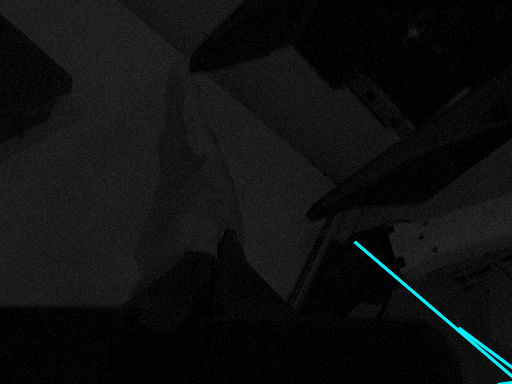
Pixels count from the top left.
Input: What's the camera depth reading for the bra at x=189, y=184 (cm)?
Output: 15.6 cm or so.
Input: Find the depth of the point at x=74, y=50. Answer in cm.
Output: That's 64.2 cm.
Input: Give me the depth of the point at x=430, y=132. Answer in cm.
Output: 16.0 cm.
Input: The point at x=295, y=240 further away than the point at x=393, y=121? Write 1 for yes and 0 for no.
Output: 1
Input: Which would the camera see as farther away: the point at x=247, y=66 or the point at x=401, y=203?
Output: The point at x=247, y=66 is further away.
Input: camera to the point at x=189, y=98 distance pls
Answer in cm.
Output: The camera is 17.4 cm from the point at x=189, y=98.
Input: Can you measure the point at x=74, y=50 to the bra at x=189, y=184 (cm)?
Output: I get 60.2 cm.
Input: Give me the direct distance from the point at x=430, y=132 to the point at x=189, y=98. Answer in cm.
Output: It's about 9.9 cm.
